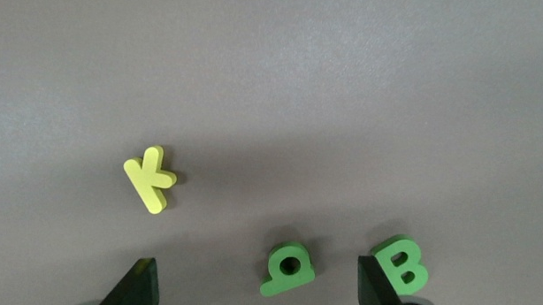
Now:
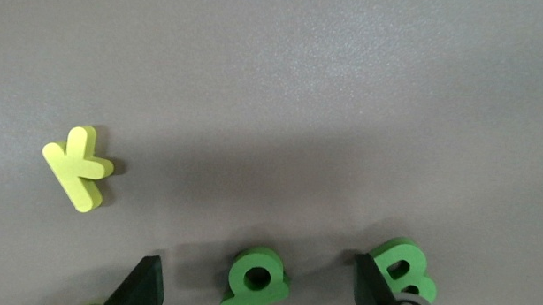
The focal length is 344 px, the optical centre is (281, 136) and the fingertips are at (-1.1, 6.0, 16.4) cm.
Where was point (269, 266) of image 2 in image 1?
[299, 256]
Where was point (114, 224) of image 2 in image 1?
[176, 223]
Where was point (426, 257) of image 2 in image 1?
[421, 249]
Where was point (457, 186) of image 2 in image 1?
[451, 183]
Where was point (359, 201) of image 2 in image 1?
[370, 197]
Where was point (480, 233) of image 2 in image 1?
[467, 225]
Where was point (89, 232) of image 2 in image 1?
[157, 230]
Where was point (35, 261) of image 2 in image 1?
[113, 252]
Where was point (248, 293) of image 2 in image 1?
[282, 277]
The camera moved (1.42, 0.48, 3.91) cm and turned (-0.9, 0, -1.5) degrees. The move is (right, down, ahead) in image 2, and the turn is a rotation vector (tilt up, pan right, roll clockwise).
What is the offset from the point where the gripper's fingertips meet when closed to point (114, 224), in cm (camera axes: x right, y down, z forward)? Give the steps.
Same point in image 1: (176, 223)
Lens distortion: small
Without the rotation = (176, 223) rotated by (0.9, 0, 1.5) degrees = (174, 215)
Disparity in x = 174 - 114 = 60 px
Pixels from centre = 174 - 281 = -107 px
Depth = (focal length * move right - pixels from centre * move ahead) / disparity = (344 * 1.42 - (-107) * 3.91) / 60 = (488.48 - (-418.37)) / 60 = 906.85 / 60 = 15.1 cm
Right of the camera = (x - centre x) * depth / focal length = (114 - 281) * 15.1 / 344 = -7.3 cm
Down from the camera = (y - centre y) * depth / focal length = (224 - 136) * 15.1 / 344 = 3.9 cm
Offset = (right, down, depth) - fingertips = (-7.3, 3.9, 15.1) - (-1.1, 6.0, 16.4) = (-6.2, -2.1, -1.3) cm
Would the fingertips close on that exact spot? no
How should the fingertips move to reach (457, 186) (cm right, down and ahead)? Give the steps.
Same point in image 1: (451, 183)
Lens distortion: small, but the point shifts too little to triangulate reliably
Estimated depth ~ 14.5 cm
Right of the camera = (x - centre x) * depth / focal length = (457 - 281) * 14.5 / 344 = 7.4 cm
Down from the camera = (y - centre y) * depth / focal length = (186 - 136) * 14.5 / 344 = 2.1 cm
Offset = (right, down, depth) - fingertips = (7.4, 2.1, 14.5) - (-1.1, 6.0, 16.4) = (8.5, -3.9, -1.9) cm
Would the fingertips close on that exact spot? no
